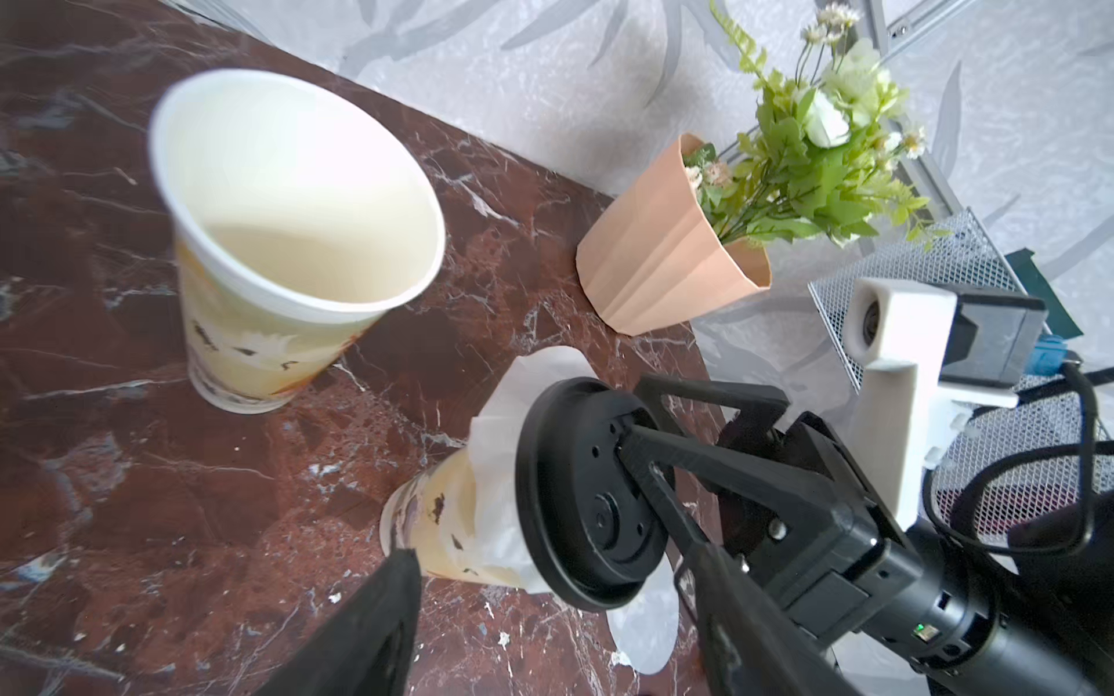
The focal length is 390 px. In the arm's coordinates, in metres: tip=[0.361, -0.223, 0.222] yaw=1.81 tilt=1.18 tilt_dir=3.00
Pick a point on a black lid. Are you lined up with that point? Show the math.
Black lid: at (593, 530)
Where the gripper would land if it went straight down: (312, 591)
Error right in the picture ≈ 0.043 m
Error up in the picture ≈ 0.015 m
Picture right, in the arm's axes = (cos(yaw), sin(yaw)) = (cos(1.81), sin(1.81)) = (-0.237, 0.972)
Picture up, in the arm's axes = (-sin(yaw), cos(yaw)) = (-0.972, -0.237)
Move = error right × picture right + error up × picture up = 0.043 × (-0.237, 0.972) + 0.015 × (-0.972, -0.237) = (-0.025, 0.038) m
Goal = tip + move = (0.361, -0.223) + (-0.025, 0.038) = (0.336, -0.185) m
Length of the move = √((-0.025)² + 0.038²) = 0.045 m
Lined up (within 0.02 m)? 0.045 ≥ 0.02, so no
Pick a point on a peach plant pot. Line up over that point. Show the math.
Peach plant pot: at (659, 271)
Where the gripper would land if it went straight down: (312, 591)
Error right in the picture ≈ 0.234 m
Error up in the picture ≈ 0.290 m
Picture right, in the arm's axes = (cos(yaw), sin(yaw)) = (cos(1.81), sin(1.81)) = (-0.237, 0.972)
Picture up, in the arm's axes = (-sin(yaw), cos(yaw)) = (-0.972, -0.237)
Move = error right × picture right + error up × picture up = 0.234 × (-0.237, 0.972) + 0.290 × (-0.972, -0.237) = (-0.337, 0.159) m
Goal = tip + move = (0.361, -0.223) + (-0.337, 0.159) = (0.024, -0.064) m
Length of the move = √((-0.337)² + 0.159²) = 0.373 m
Lined up to begin with (within 0.02 m)? 0.373 ≥ 0.02, so no
